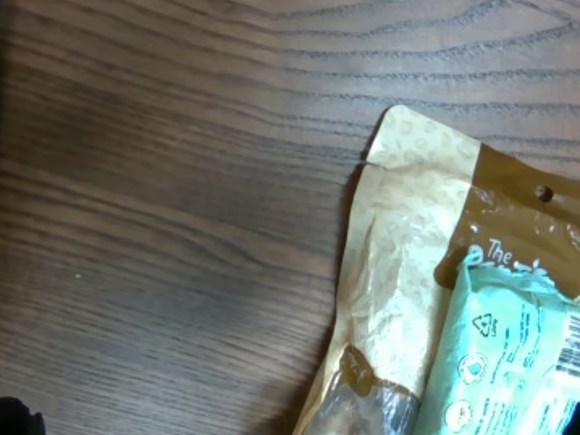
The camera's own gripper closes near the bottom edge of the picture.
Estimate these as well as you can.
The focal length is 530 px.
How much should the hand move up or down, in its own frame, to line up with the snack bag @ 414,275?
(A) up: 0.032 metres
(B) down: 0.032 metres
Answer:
(B) down: 0.032 metres
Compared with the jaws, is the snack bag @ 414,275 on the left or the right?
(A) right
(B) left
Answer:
(A) right
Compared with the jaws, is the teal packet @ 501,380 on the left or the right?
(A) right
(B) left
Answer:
(A) right
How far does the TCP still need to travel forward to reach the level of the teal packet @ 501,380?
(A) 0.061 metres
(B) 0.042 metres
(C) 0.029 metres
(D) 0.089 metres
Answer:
(D) 0.089 metres
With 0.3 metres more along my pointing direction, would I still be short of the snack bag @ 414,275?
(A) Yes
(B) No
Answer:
(B) No
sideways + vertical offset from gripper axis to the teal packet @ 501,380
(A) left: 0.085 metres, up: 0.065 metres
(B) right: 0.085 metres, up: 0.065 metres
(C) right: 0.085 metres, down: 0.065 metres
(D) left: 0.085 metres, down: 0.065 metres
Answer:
(C) right: 0.085 metres, down: 0.065 metres
